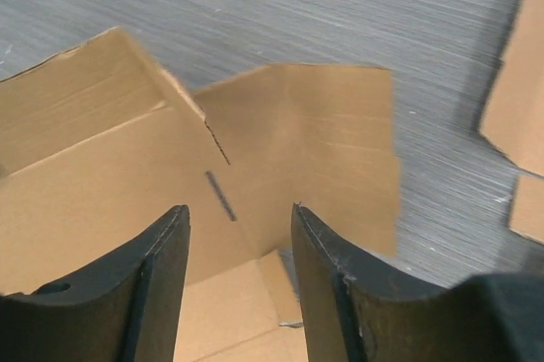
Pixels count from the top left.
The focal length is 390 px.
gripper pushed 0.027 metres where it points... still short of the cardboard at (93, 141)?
yes
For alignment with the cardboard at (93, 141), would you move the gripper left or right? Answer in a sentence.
In this image, the cardboard at (93, 141) sits on the gripper's left.
